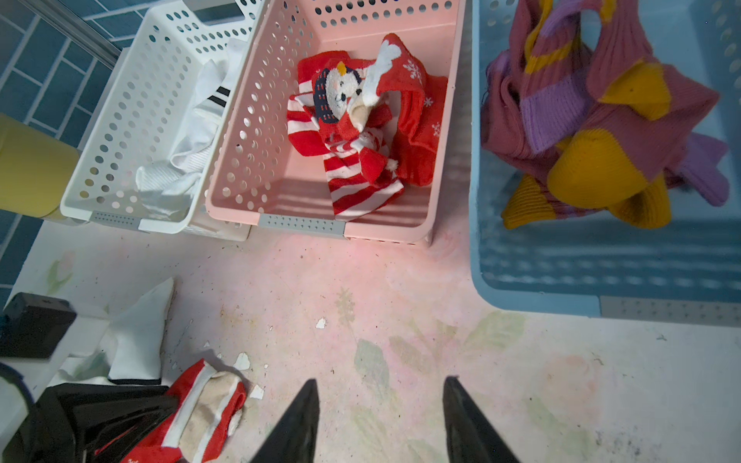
Give me the range from the camera to the pink basket located at 241,141. Answer: 26.7 cm
how much do we shift the wrist sideways to center the fingers on the pink basket located at 241,141 Answer: left by 13.8 cm
Does the robot need to move its hand up or down, as its camera sees things, to point at the pink basket located at 241,141? Answer: up
